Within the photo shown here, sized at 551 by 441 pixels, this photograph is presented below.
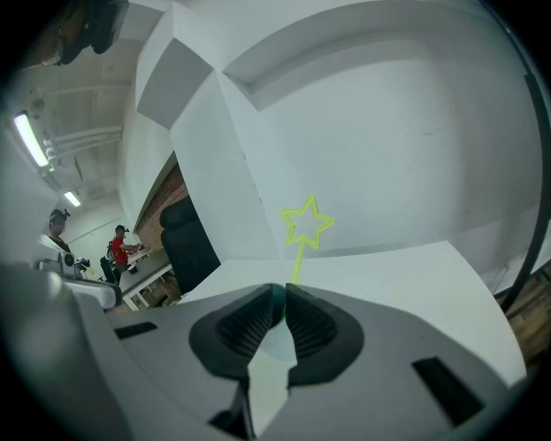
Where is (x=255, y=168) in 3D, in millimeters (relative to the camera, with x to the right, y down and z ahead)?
(-64, -162, 400)

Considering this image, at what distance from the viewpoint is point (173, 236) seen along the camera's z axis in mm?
788

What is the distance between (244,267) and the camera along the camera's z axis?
18.97 inches

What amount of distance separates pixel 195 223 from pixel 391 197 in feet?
3.33

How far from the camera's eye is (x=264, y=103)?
438 mm

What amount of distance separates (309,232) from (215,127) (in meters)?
0.55

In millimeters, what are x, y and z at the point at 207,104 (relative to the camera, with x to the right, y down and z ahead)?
(-242, -411, 352)

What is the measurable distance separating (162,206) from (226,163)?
4.722ft

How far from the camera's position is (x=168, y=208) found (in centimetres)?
78.1

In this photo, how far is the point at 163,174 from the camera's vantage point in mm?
862

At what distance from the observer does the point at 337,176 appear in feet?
1.45

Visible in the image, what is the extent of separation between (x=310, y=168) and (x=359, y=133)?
0.21 meters

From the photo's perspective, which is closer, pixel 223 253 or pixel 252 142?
pixel 252 142

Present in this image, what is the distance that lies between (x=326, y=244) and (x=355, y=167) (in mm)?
335

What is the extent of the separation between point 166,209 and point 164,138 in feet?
1.55

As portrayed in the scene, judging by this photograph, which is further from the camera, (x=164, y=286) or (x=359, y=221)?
(x=164, y=286)

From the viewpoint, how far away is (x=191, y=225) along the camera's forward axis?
0.78 metres

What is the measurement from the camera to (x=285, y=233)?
0.49 meters

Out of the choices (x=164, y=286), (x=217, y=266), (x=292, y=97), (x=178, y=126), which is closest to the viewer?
(x=292, y=97)

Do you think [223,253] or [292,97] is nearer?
[292,97]

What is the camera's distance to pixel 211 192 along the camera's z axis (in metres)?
0.50

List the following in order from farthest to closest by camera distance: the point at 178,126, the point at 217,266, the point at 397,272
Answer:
1. the point at 217,266
2. the point at 178,126
3. the point at 397,272

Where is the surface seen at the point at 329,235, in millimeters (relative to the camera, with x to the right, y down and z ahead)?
(229, 66, 541)
